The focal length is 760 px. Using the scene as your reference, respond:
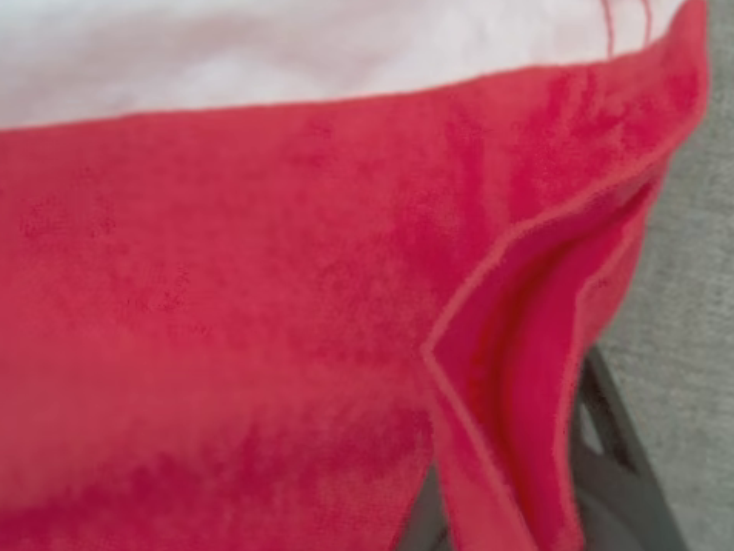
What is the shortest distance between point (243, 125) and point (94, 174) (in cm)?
2.2

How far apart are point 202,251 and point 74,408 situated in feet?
0.087

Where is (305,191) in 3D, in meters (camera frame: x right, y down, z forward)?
(-0.008, -0.012, 0.112)

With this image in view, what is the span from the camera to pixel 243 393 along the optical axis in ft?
0.341

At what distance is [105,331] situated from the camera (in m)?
0.112

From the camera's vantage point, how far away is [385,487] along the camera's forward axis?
0.096 meters

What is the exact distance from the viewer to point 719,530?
0.298ft

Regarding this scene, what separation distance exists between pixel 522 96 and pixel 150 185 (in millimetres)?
55

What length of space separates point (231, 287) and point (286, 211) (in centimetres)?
1.3

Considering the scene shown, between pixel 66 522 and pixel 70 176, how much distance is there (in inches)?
1.91

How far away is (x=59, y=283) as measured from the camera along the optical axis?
115 mm

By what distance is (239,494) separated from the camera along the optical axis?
0.100 metres

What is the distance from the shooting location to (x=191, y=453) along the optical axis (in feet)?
0.336

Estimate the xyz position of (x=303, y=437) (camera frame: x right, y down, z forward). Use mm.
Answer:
(-8, 21, 100)

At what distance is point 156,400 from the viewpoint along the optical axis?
106 mm

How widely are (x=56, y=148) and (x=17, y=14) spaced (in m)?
0.020

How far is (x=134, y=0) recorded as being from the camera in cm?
11.8

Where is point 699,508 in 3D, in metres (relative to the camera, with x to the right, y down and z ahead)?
(0.043, 0.030, 0.092)
